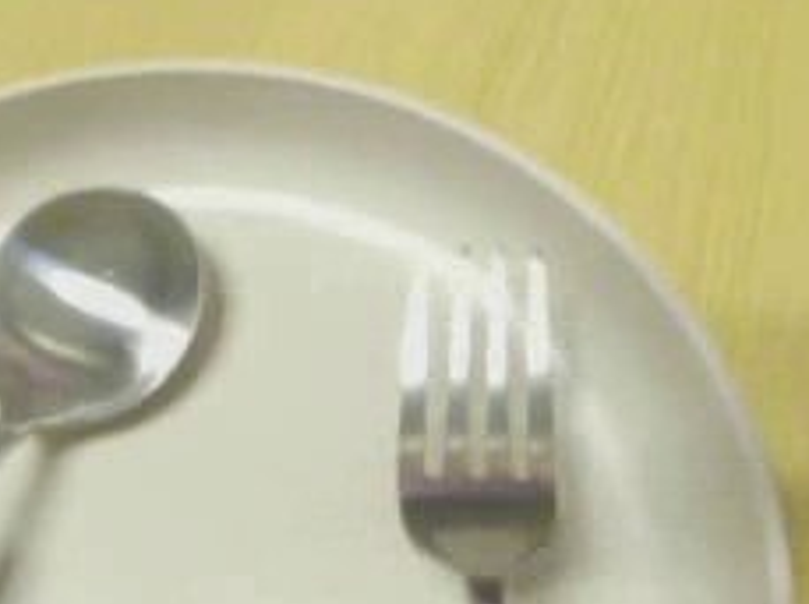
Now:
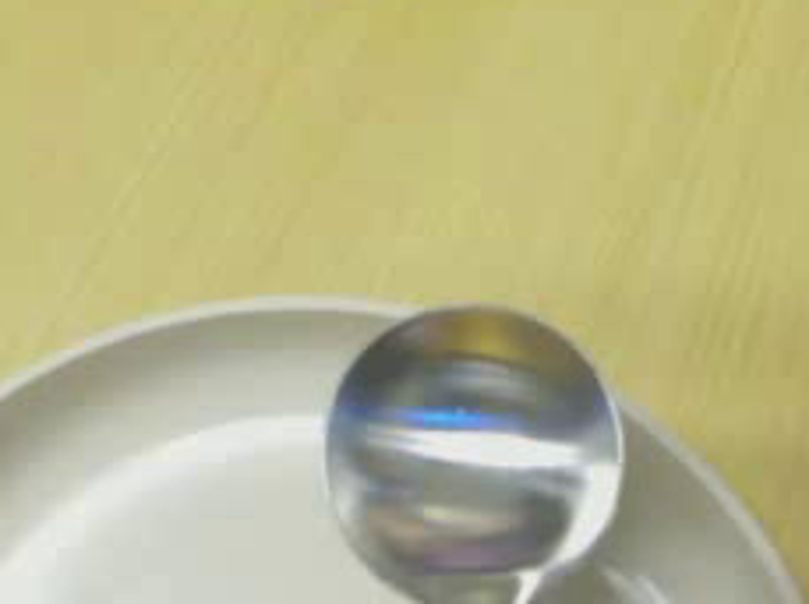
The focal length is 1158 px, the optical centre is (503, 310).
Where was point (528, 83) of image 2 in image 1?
out of view
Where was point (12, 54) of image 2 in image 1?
out of view
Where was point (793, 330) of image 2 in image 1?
[688, 128]
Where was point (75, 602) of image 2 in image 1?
out of view
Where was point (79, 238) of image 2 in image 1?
out of view
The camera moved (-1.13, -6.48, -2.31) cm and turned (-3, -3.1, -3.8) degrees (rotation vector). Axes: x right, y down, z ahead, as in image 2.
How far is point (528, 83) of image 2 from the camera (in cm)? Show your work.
Same point in image 1: out of view, so can't triangulate
Estimated depth ≈ 31.6 cm
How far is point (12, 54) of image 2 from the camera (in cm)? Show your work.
Same point in image 1: out of view, so can't triangulate
Estimated depth ≈ 31.9 cm
